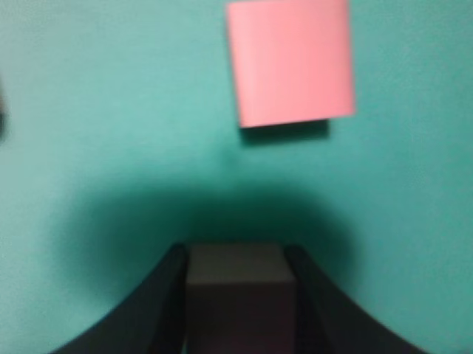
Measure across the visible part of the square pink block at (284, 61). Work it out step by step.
Physical size ≈ 3.2 cm
Edge pixels: (233, 65), (350, 57)
Size in the image = √((350 − 233)² + (65 − 57)²) = 117 px
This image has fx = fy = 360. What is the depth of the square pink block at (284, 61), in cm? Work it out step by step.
Distance = focal length × physical size / size in the image = 360 × 3.2 / 117 = 9.8 cm
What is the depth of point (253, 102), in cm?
9.8
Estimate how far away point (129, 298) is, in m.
0.084
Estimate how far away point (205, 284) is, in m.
0.098
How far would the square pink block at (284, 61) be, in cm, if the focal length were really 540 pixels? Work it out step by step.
Distance = focal length × physical size / size in the image = 540 × 3.2 / 117 = 14.8 cm
